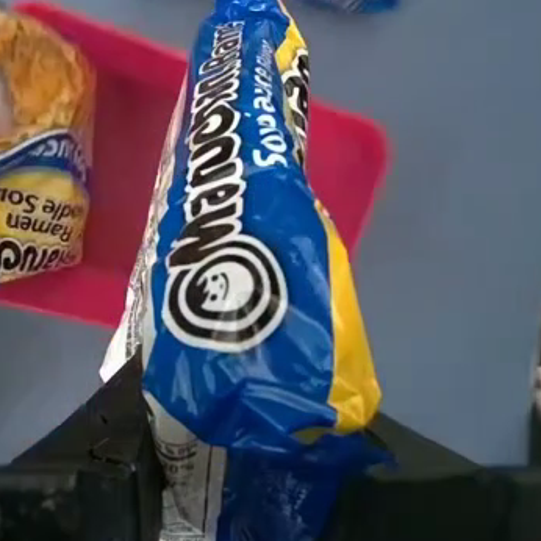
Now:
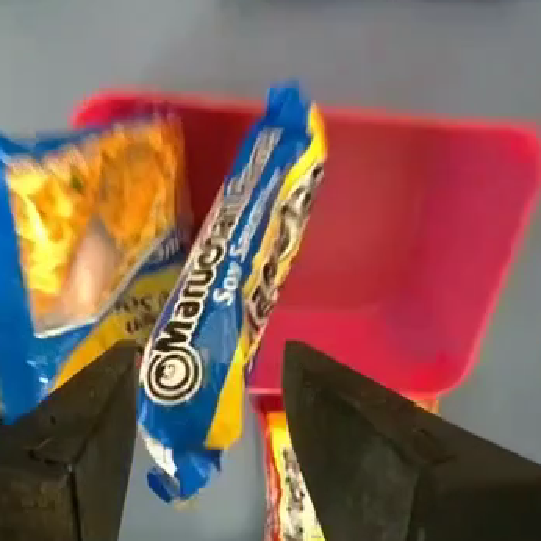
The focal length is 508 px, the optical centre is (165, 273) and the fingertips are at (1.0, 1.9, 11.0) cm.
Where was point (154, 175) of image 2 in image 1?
[61, 76]
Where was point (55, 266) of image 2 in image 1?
out of view
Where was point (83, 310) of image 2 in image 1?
out of view
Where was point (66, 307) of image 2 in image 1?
out of view
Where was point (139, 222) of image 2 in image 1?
[39, 107]
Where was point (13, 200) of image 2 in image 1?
out of view
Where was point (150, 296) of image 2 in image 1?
[37, 196]
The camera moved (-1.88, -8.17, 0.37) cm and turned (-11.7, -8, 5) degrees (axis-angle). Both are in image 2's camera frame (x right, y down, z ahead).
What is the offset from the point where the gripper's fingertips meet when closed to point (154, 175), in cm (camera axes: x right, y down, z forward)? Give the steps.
Match in image 1: (61, 76)
Lens distortion: small
Corrected for the turn = (61, 76) rotated by (11.7, 8, -5) degrees = (104, -41)
Shift in y = -41 - 175 = -216 px
Pixels from centre = -41 - 273 = -314 px
Depth = (focal length * move down - pixels from centre * move ahead) / shift = (508 * (-8.17) - (-314) * 0.37) / (-216) = (-4150.36 - (-116.18)) / (-216) = -4034.18 / (-216) = 18.7 cm
Right of the camera = (x - centre x) * depth / focal length = (154 - 165) * 18.7 / 508 = -0.4 cm
Down from the camera = (y - centre y) * depth / focal length = (175 - 273) * 18.7 / 508 = -3.6 cm
From the fingertips = (right, down, depth) - fingertips = (-0.4, -3.6, 18.7) - (1.0, 1.9, 11.0) = (-1.4, -5.5, 7.7) cm
Is that point where the fingertips would close? no
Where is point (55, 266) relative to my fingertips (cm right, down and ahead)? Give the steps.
Match in image 1: out of view, so can't triangulate
Depth by eye: about 14.7 cm
Right of the camera = (x - centre x) * depth / focal length = (55 - 165) * 14.7 / 508 = -3.2 cm
Down from the camera = (y - centre y) * depth / focal length = (266 - 273) * 14.7 / 508 = -0.2 cm
From the fingertips = (right, down, depth) - fingertips = (-3.2, -0.2, 14.7) - (1.0, 1.9, 11.0) = (-4.2, -2.1, 3.7) cm
Is that point where the fingertips would close? no
